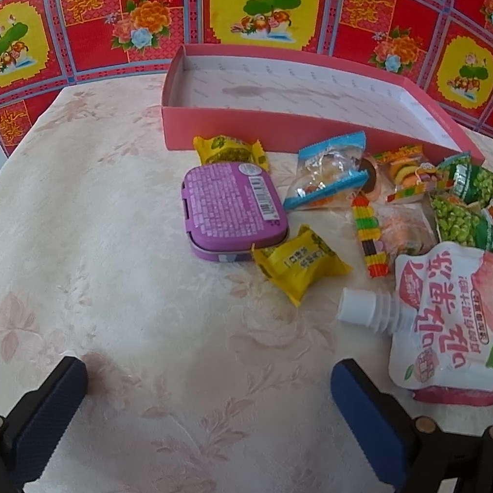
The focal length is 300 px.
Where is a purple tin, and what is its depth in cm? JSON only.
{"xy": [234, 209], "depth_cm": 13.8}
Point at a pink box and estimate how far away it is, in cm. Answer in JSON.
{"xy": [285, 99], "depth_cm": 23.4}
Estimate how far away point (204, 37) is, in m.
0.244
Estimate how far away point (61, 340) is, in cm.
11.8
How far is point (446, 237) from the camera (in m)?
0.131
